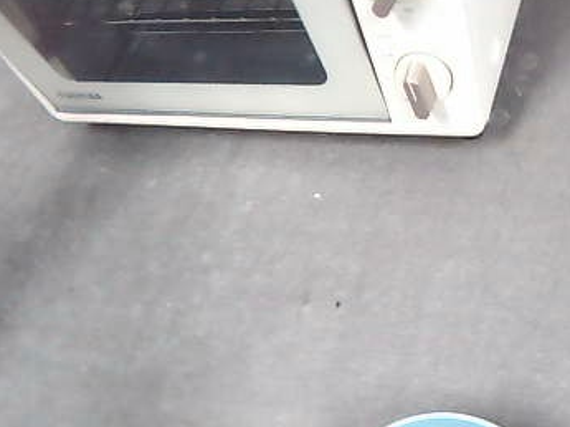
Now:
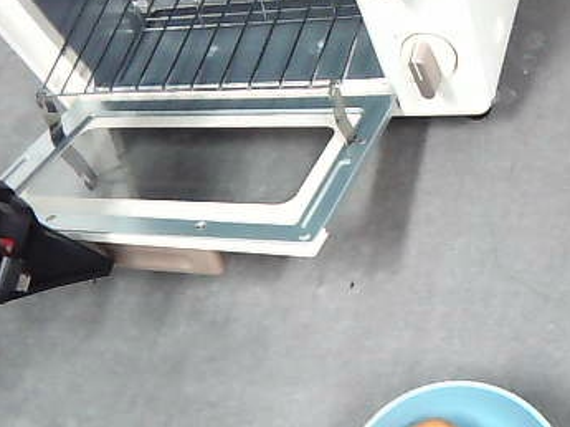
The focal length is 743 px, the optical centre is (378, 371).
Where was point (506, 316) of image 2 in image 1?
[495, 344]
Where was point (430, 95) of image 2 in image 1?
[424, 115]
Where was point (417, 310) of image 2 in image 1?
[404, 333]
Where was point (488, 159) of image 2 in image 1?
[479, 181]
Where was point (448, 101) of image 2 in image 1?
[442, 122]
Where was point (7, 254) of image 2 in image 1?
moved
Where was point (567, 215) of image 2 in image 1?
[559, 243]
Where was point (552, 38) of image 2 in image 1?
[547, 60]
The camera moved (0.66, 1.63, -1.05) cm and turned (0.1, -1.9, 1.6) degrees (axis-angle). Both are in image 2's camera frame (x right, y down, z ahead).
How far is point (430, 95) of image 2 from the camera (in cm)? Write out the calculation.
In image 1: (424, 115)
Lens distortion: small
Without the rotation = (424, 115) rotated by (-0.1, 1.9, -1.6) degrees = (442, 114)
Shift in y = 114 − 95 = 19 px
Pixels from centre = 114 − 371 = -257 px
Depth = (focal length × move down − pixels from centre × move ahead) ÷ shift = (743 × 1.63 − (-257) × (-1.05)) ÷ 19 = (1211.09 − 269.85) ÷ 19 = 941.24 ÷ 19 = 49.5 cm
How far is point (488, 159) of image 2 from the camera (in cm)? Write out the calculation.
In image 1: (479, 181)
Lens distortion: small
Without the rotation = (479, 181) rotated by (-0.1, 1.9, -1.6) degrees = (499, 178)
Shift in y = 178 − 159 = 19 px
Pixels from centre = 178 − 371 = -193 px
Depth = (focal length × move down − pixels from centre × move ahead) ÷ shift = (743 × 1.63 − (-193) × (-1.05)) ÷ 19 = (1211.09 − 202.65) ÷ 19 = 1008.44 ÷ 19 = 53.1 cm
